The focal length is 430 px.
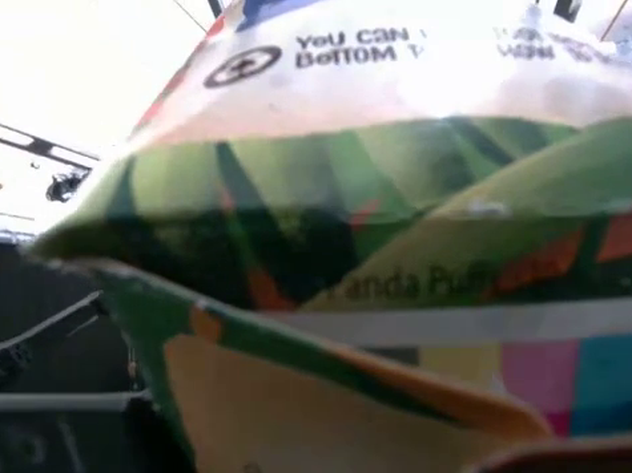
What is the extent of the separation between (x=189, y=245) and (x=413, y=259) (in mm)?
25

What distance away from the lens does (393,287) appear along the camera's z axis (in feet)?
0.155

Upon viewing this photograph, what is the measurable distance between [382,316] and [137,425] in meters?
0.026

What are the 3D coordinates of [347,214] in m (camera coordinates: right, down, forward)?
(0.004, -0.002, 0.047)

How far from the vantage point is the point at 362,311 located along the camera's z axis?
4.8cm

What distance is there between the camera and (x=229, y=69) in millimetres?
66

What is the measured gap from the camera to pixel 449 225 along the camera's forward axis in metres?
0.046

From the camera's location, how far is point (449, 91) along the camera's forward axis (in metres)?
0.056

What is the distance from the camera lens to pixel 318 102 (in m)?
0.057

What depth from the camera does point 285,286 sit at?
49 mm

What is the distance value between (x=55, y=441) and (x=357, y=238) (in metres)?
0.033

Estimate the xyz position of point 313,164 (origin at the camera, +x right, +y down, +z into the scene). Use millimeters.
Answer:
(0, -8, 51)

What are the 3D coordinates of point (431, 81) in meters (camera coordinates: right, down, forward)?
(0.016, -0.021, 0.057)

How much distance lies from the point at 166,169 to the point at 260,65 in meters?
0.022

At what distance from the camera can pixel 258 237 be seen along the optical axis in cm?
4.8

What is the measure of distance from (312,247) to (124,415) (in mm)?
23

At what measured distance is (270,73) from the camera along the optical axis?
0.062 metres
